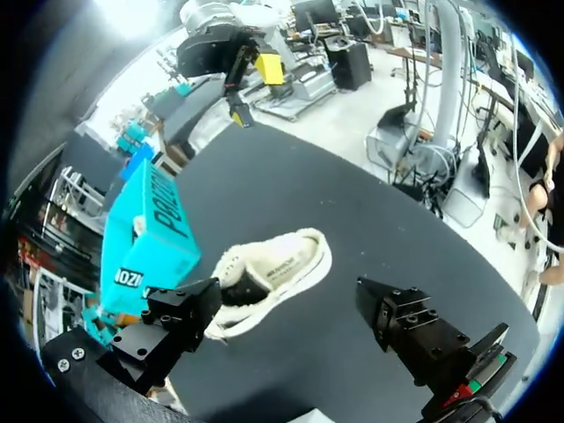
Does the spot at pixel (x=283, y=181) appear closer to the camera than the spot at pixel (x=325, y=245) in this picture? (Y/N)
N
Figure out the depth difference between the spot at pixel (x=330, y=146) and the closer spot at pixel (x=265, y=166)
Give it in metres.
about 0.962 m
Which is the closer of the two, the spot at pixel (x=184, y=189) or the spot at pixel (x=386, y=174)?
the spot at pixel (x=184, y=189)
